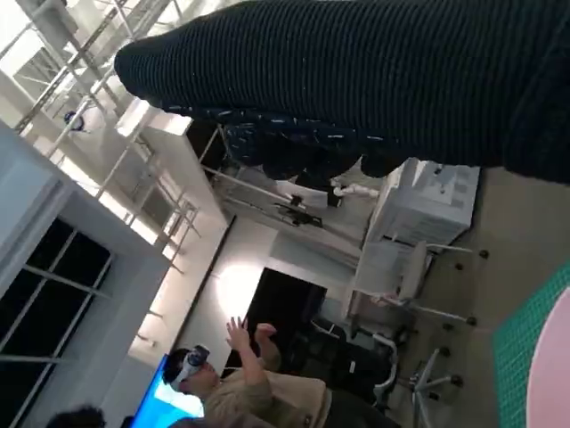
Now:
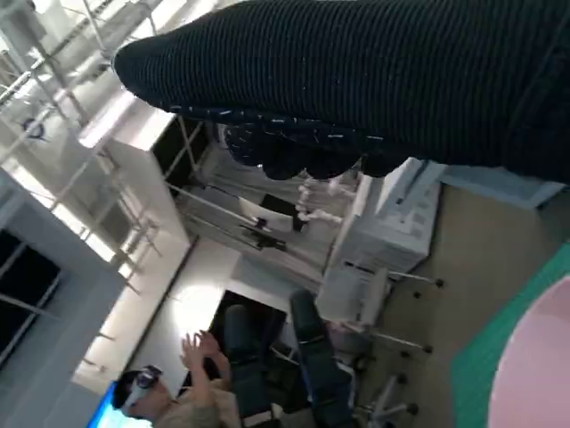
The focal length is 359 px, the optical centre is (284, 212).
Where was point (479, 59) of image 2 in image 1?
on the gripper
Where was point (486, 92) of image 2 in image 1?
on the gripper
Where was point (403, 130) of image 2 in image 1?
on the gripper
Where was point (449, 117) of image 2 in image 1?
on the gripper
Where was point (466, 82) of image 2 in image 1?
on the gripper
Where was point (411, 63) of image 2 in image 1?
on the gripper
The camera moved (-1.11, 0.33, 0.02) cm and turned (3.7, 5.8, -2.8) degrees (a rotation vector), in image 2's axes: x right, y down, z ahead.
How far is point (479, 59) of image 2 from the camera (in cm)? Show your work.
In image 1: it moves with the camera, so can't triangulate
Depth ≈ 6.0 cm
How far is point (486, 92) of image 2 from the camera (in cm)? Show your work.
In image 1: it moves with the camera, so can't triangulate
Depth ≈ 6.1 cm
